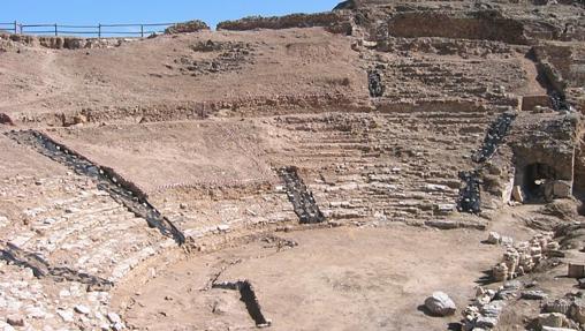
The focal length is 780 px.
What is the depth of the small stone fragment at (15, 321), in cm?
1244.9
